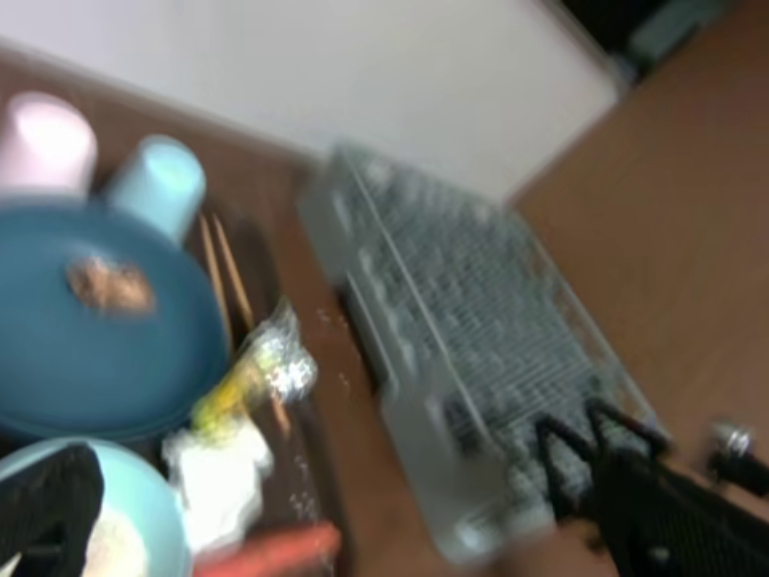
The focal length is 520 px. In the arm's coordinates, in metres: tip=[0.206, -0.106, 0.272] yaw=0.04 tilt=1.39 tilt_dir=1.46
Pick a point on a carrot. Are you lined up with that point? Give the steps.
Carrot: pixel (277, 553)
Spot straight below the gripper: below the image
Error right in the image ≈ 0.136 m
Error up in the image ≈ 0.109 m
Image right, in the arm's axes = (cos(yaw), sin(yaw)) = (cos(0.04), sin(0.04)) = (0.999, 0.040)
Image up, in the arm's axes = (-sin(yaw), cos(yaw)) = (-0.040, 0.999)
Move = error right · image right + error up · image up = 0.136 · (0.999, 0.040) + 0.109 · (-0.040, 0.999) = (0.132, 0.114) m
New position = tip + move = (0.206, -0.106) + (0.132, 0.114) = (0.338, 0.008) m
Length of the move = √(0.132² + 0.114²) = 0.174 m
Lined up (within 0.02 m)? 0.174 ≥ 0.02, so no
